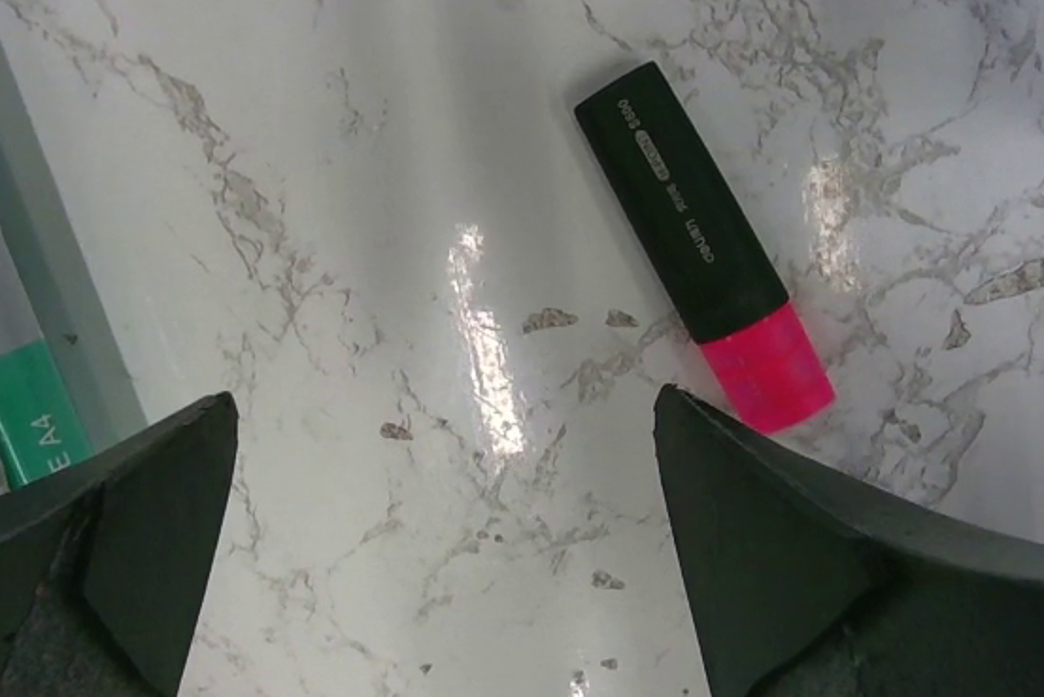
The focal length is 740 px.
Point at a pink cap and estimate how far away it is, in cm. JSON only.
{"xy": [769, 371], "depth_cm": 19.8}
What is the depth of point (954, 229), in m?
0.20
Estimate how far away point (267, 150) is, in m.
0.22
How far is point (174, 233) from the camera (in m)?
0.23
